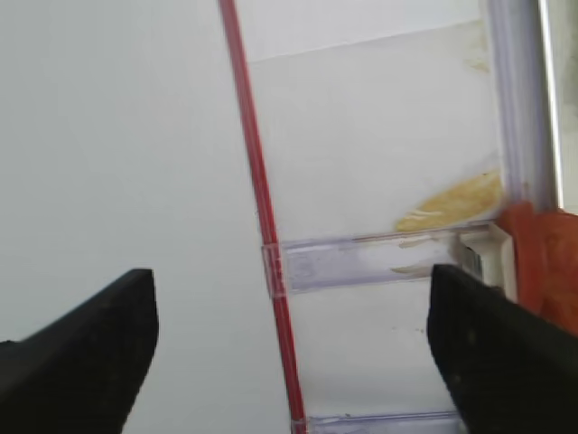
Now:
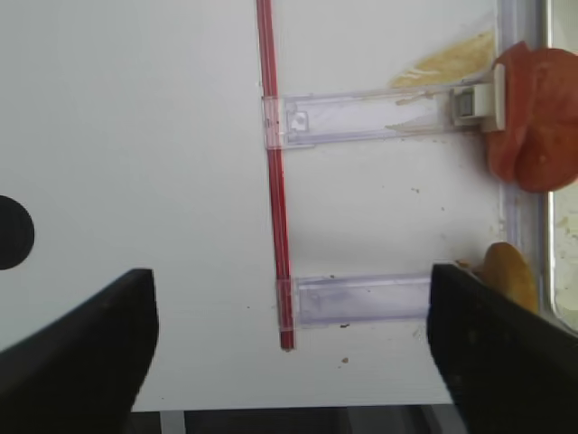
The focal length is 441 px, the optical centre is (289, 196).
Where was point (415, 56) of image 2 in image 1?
[418, 199]
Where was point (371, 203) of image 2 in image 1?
[382, 345]
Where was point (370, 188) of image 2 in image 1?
[380, 330]
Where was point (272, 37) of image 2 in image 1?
[267, 186]
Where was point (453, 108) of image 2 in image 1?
[462, 254]
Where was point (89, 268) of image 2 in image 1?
hidden
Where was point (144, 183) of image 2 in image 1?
hidden
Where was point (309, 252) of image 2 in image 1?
[322, 393]
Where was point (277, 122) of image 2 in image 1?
[279, 268]
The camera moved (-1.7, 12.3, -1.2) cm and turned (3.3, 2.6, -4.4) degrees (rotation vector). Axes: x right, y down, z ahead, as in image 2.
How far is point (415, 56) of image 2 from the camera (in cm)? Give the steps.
Same point in image 1: (418, 199)
Lens distortion: small
With the camera's turn undone = (418, 199) rotated by (-3.3, -2.6, 4.4) degrees = (395, 233)
Disparity in y = 233 - 56 = 177 px
Pixels from centre = 233 - 196 = 37 px
Depth = (focal length * move down - pixels from centre * move ahead) / disparity = (441 * 12.3 - 37 * (-1.2)) / 177 = (5424.3 - (-44.4)) / 177 = 5468.7 / 177 = 30.9 cm
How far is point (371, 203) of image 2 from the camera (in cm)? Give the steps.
Same point in image 1: (382, 345)
Lens distortion: small
With the camera's turn undone = (382, 345) rotated by (-3.3, -2.6, 4.4) degrees = (350, 379)
Disparity in y = 379 - 203 = 176 px
Pixels from centre = 379 - 196 = 183 px
Depth = (focal length * move down - pixels from centre * move ahead) / disparity = (441 * 12.3 - 183 * (-1.2)) / 176 = (5424.3 - (-219.6)) / 176 = 5643.9 / 176 = 32.1 cm
